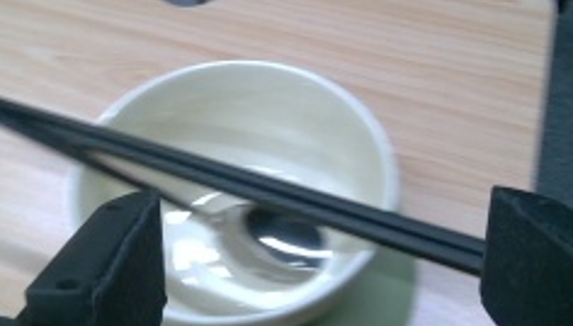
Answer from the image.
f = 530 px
The z-distance from the camera to pixel (350, 62) is 339 millimeters.
Measured point to point, pixel (8, 169) and pixel (564, 20) are 1467 millimeters apart.
From where the picture was taken, pixel (564, 20) is about 1400 millimeters away.
Comparing how far pixel (518, 120) and pixel (125, 3) are from the camera, the nearer is pixel (518, 120).
From the viewpoint of this photo, pixel (222, 220) is 232 millimeters away.
